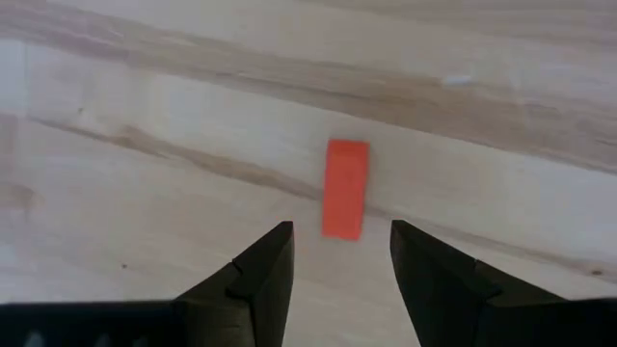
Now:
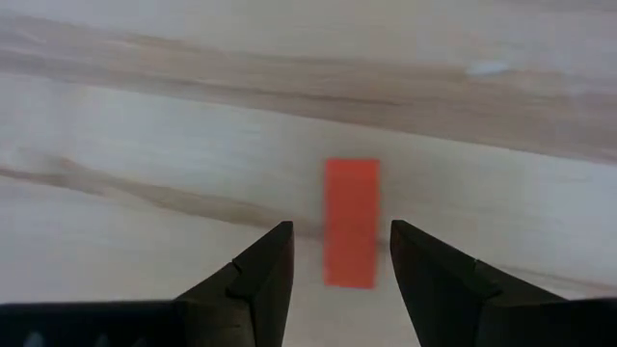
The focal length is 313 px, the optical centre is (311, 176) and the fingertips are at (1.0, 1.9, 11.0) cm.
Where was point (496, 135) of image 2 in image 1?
[461, 131]
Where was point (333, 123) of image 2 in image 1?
[336, 113]
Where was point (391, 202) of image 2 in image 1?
[378, 176]
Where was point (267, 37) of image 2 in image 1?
[291, 43]
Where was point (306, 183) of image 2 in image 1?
[312, 157]
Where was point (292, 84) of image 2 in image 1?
[307, 81]
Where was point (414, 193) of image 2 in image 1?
[395, 169]
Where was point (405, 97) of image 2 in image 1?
[393, 97]
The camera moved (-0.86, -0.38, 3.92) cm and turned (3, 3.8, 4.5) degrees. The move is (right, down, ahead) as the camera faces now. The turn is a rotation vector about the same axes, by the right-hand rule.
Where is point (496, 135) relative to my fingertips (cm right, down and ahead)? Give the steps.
Same point in image 1: (461, 131)
Lens distortion: small
Without the rotation = (461, 131) rotated by (-3, -3.8, -4.5) degrees = (432, 138)
Shift in x = 432 − 496 = -64 px
Pixels from centre = 432 − 311 = 121 px
Depth = (focal length × move right − pixels from centre × move ahead) ÷ shift = (313 × (-0.86) − 121 × 3.92) ÷ (-64) = (-269.18 − 474.32) ÷ (-64) = -743.5 ÷ (-64) = 11.6 cm
Right of the camera = (x − centre x) × depth ÷ focal length = (496 − 311) × 11.6 ÷ 313 = 6.9 cm
Down from the camera = (y − centre y) × depth ÷ focal length = (135 − 176) × 11.6 ÷ 313 = -1.5 cm
From the fingertips = (right, down, depth) − fingertips = (6.9, -1.5, 11.6) − (1.0, 1.9, 11.0) = (5.9, -3.4, 0.6) cm
Would closing now pinch that exact spot? no
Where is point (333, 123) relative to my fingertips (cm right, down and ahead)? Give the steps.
Same point in image 1: (336, 113)
Lens distortion: small
Without the rotation = (336, 113) rotated by (-3, -3.8, -4.5) degrees = (311, 129)
Shift in x = 311 − 333 = -22 px
Pixels from centre = 311 − 311 = 0 px
Depth = (focal length × move right − pixels from centre × move ahead) ÷ shift = (313 × (-0.86) − 0 × 3.92) ÷ (-22) = (-269.18 − 0) ÷ (-22) = -269.18 ÷ (-22) = 12.2 cm
Right of the camera = (x − centre x) × depth ÷ focal length = (333 − 311) × 12.2 ÷ 313 = 0.9 cm
Down from the camera = (y − centre y) × depth ÷ focal length = (123 − 176) × 12.2 ÷ 313 = -2.1 cm
From the fingertips = (right, down, depth) − fingertips = (0.9, -2.1, 12.2) − (1.0, 1.9, 11.0) = (-0.1, -4.0, 1.2) cm
Would closing now pinch that exact spot? no
